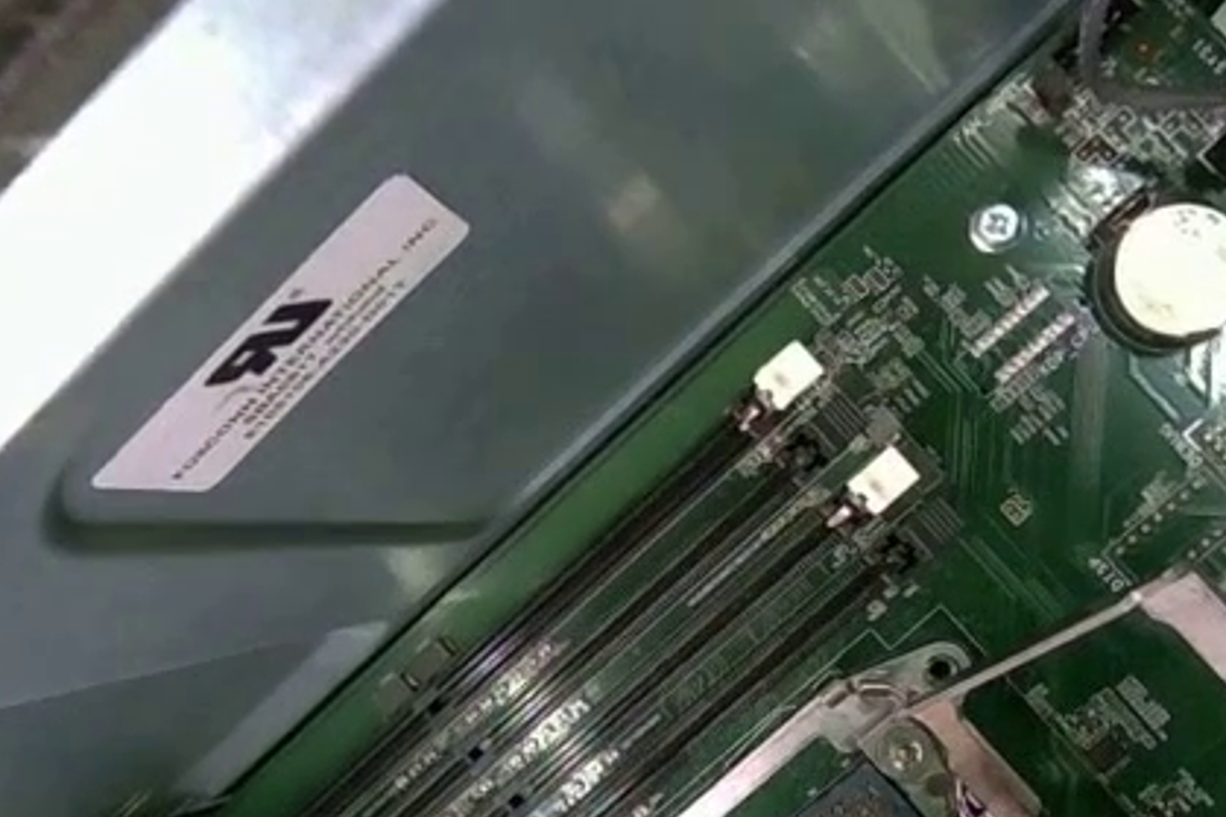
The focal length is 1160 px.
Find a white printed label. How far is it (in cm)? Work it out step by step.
Location: (402, 232)
Endpoints: (143, 491), (435, 199)
Size in pixels = sqrt((435 - 143)^2 + (491 - 199)^2) = 413 px
Actual size ≈ 3.0 cm
Depth = focal length * actual size / size in pixels = 1160 * 3.0 / 413 = 8.4 cm
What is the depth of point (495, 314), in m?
0.107
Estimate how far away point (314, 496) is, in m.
0.112
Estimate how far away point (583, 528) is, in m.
0.191
